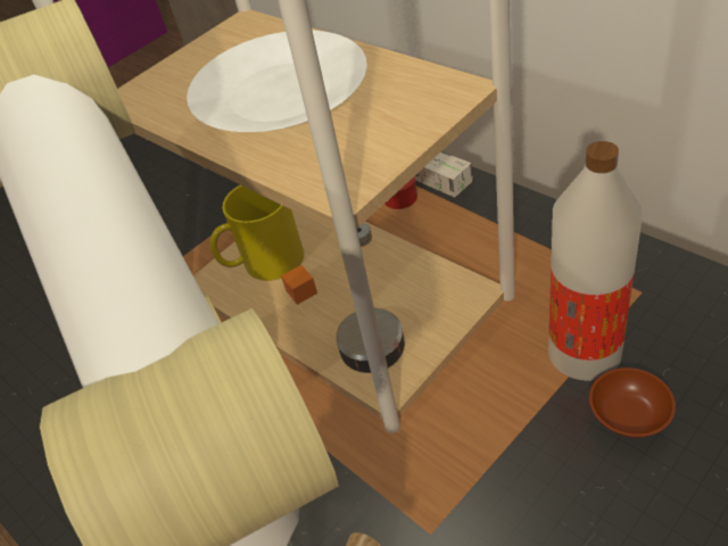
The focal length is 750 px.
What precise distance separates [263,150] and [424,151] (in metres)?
0.167

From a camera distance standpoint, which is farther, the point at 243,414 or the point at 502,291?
the point at 502,291

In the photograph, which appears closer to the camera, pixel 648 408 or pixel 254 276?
pixel 648 408

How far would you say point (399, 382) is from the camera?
0.919m

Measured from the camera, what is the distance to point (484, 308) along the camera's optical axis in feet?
3.213

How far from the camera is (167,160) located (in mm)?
1360

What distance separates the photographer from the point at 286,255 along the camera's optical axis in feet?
3.464

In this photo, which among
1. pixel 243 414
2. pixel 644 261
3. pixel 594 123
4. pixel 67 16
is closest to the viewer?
pixel 243 414

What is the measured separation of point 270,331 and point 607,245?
47.2 centimetres

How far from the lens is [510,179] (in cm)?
85.6

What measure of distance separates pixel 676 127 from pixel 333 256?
56.9cm

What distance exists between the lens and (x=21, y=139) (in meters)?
0.490

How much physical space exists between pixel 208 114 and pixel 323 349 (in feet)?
1.128

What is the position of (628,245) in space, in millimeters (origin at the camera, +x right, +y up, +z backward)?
(265, 28, -745)

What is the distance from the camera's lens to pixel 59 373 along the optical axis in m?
1.040

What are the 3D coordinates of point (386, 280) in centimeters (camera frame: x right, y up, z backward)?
(3.1, -1.0, -104.3)

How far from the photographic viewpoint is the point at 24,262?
48.12 inches
